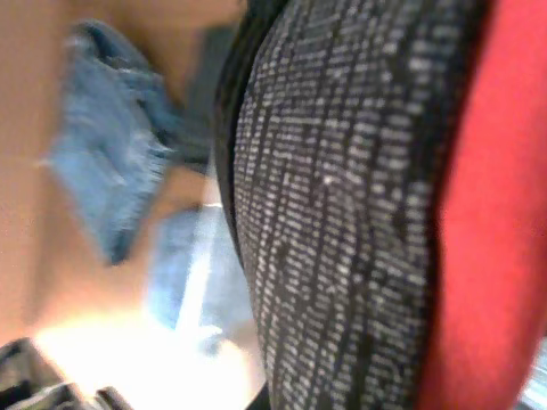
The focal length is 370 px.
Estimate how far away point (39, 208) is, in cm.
78.0
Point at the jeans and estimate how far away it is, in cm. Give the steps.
Position in the image: (111, 153)
Edge pixels: (96, 242), (131, 45)
Apparent span = √((131 - 96)² + (242 - 45)²) = 200 px
True span ≈ 30.5 cm
Depth = focal length · true span / apparent span = 370 · 30.5 / 200 = 56.4 cm
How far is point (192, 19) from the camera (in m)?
0.492
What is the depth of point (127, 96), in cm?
48.6
